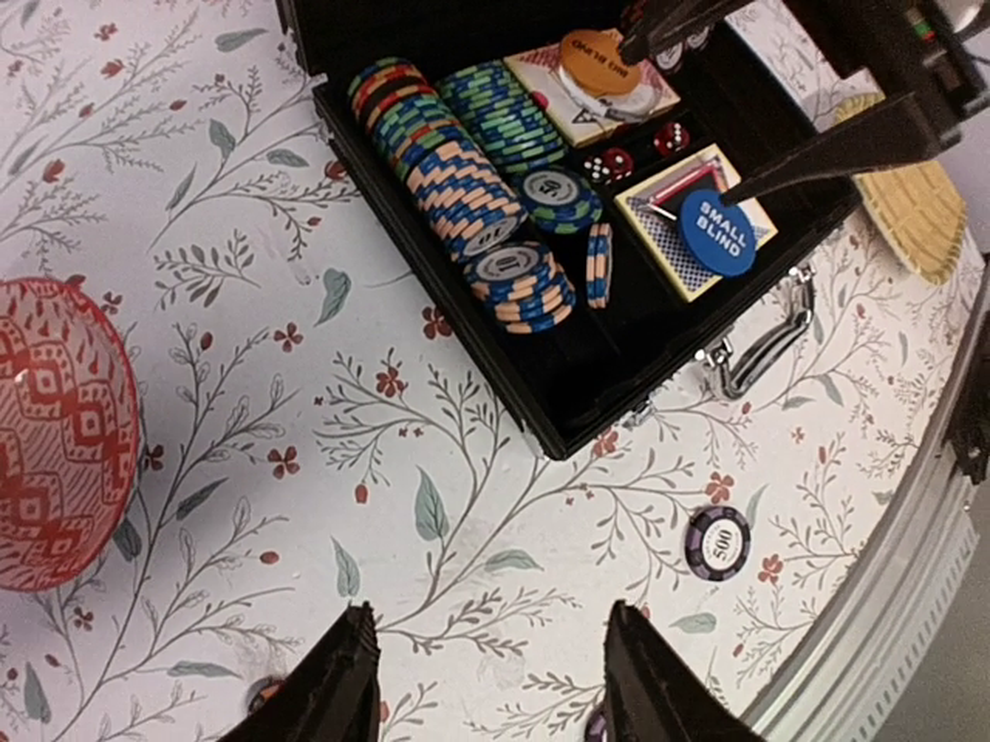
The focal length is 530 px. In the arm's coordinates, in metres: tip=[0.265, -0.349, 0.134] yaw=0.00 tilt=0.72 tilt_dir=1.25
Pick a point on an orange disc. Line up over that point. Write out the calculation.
Orange disc: pixel (590, 53)
Spot straight below the gripper: (414, 550)
Offset right in the picture ~ 0.080 m
Offset up in the picture ~ 0.250 m
Picture right, in the arm's axes = (cos(yaw), sin(yaw)) = (cos(0.00), sin(0.00)) = (1.000, 0.000)
Picture up, in the arm's axes = (-sin(yaw), cos(yaw)) = (0.000, 1.000)
Move = offset right * picture right + offset up * picture up = 0.080 * (1.000, 0.000) + 0.250 * (0.000, 1.000) = (0.080, 0.250) m
Target = tip + move = (0.265, -0.349) + (0.080, 0.250) = (0.345, -0.099) m
Distance to move = sqrt(0.080**2 + 0.250**2) = 0.262 m
Lined up to begin with (within 0.02 m)? 0.262 >= 0.02, so no
